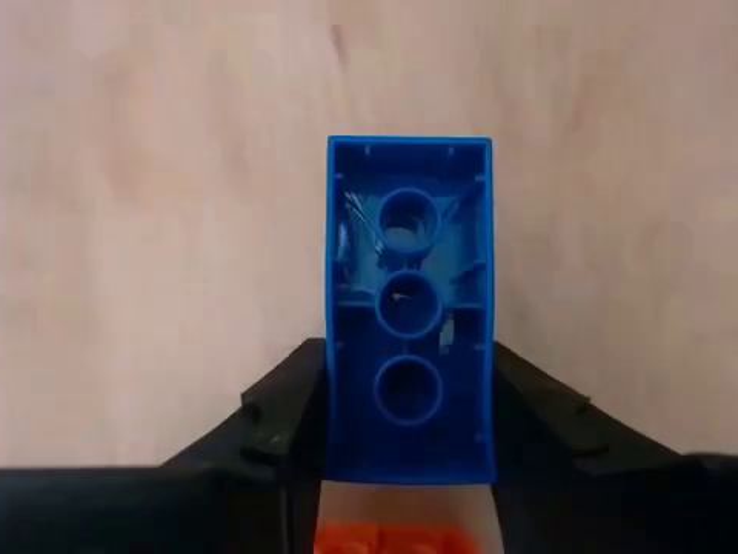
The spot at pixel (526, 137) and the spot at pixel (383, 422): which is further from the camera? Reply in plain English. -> The spot at pixel (526, 137) is the farther one.
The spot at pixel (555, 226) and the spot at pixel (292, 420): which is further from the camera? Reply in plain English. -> The spot at pixel (555, 226) is the farther one.
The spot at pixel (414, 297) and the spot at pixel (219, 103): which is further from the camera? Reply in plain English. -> The spot at pixel (219, 103) is the farther one.
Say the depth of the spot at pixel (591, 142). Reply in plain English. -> Looks like 15.7 centimeters.
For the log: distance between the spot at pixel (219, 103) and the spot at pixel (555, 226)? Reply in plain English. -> Roughly 11.3 centimeters.
